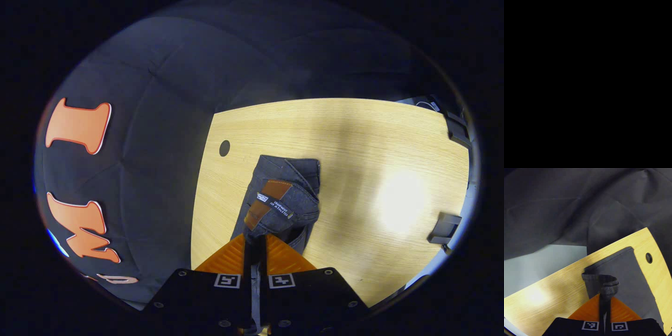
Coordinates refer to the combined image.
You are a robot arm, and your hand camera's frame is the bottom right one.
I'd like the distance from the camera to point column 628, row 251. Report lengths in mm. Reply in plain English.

I'd estimate 341 millimeters.

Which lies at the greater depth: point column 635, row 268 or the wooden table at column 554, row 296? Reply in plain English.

Point column 635, row 268 sits farther back.

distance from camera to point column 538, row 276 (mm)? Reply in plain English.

Point column 538, row 276 sits about 946 millimeters away.

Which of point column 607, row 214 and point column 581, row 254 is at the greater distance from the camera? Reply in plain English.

Point column 581, row 254.

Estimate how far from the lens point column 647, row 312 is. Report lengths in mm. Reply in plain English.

It's about 261 millimeters away.

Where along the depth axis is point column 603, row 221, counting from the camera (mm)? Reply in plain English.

It's roughly 703 millimeters from the lens.

